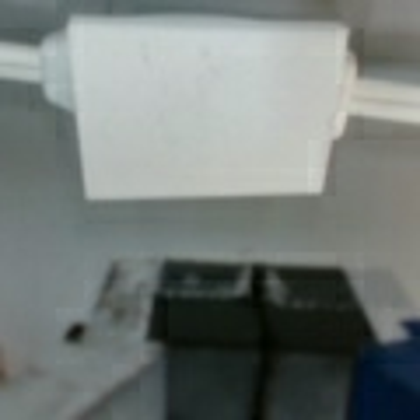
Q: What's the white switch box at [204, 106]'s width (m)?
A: 0.030
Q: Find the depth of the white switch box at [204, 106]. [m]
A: 0.089
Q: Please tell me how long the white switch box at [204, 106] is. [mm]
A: 53
